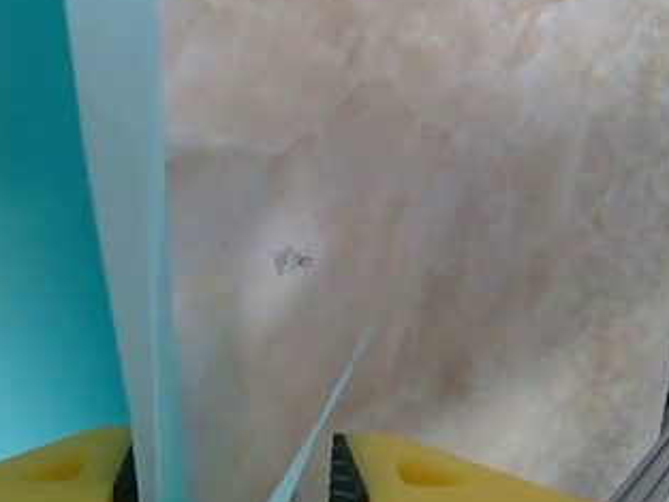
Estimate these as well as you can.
> Depth of the point at column 225, row 421 from the viewer (centimeters)? Roughly is fine. Answer in JSON.
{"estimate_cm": 20}
> Looking at this photo, what's the depth of the point at column 411, row 372 (centimeters)? Roughly is fine. Answer in JSON.
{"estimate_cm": 28}
> nearer the camera? the point at column 387, row 131 or the point at column 479, row 300
Answer in JSON.
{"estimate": "point at column 387, row 131"}
